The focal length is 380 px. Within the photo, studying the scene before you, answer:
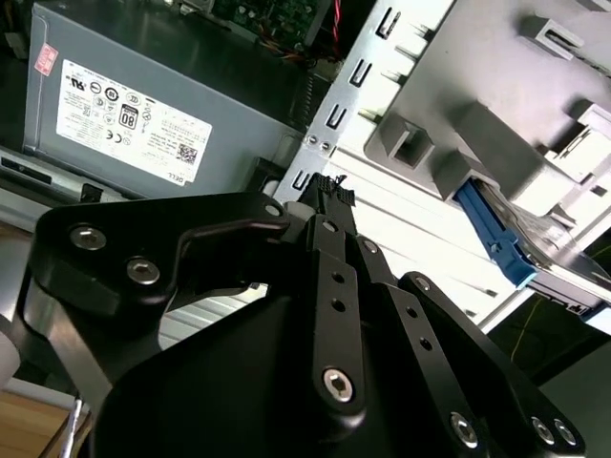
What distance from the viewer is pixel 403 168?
366mm

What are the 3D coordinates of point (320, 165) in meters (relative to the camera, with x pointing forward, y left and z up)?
(0.190, -0.008, 0.031)

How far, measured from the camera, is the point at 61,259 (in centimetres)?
6.6

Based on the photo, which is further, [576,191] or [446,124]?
[576,191]

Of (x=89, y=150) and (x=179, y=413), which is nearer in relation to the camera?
(x=179, y=413)

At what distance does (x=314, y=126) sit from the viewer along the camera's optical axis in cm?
17.9

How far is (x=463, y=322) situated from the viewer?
0.106 m

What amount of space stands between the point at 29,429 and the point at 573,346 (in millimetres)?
1901

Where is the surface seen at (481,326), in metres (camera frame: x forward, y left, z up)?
(0.488, -0.231, -0.130)

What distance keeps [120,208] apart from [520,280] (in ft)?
0.772

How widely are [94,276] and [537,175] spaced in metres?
0.231

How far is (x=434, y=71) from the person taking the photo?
12.42 inches

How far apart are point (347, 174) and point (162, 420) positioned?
13.43 inches

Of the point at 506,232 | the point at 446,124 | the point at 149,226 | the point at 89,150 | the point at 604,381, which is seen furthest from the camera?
the point at 604,381

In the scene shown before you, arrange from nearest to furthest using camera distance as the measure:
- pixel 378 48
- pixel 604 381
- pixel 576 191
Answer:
1. pixel 378 48
2. pixel 576 191
3. pixel 604 381

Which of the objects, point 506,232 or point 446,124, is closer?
point 506,232

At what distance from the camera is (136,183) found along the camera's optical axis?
21.7cm

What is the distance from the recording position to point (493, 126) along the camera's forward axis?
0.286 metres

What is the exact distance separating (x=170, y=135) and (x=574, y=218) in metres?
0.407

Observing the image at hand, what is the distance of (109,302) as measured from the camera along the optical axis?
0.216ft

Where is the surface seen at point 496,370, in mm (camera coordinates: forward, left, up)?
(91, -47, -35)

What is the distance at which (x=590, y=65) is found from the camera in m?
0.301

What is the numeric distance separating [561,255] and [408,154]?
0.466 ft
